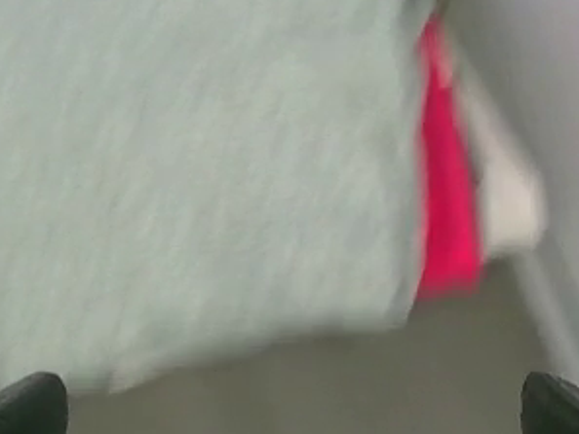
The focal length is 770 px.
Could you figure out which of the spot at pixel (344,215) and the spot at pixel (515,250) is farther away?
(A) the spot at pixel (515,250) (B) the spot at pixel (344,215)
(A)

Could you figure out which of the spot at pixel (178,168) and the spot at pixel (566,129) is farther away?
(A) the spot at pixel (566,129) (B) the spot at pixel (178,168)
(A)

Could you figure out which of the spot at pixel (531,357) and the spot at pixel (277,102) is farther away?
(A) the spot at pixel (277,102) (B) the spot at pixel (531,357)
(B)

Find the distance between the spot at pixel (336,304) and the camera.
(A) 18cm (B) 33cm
(B)

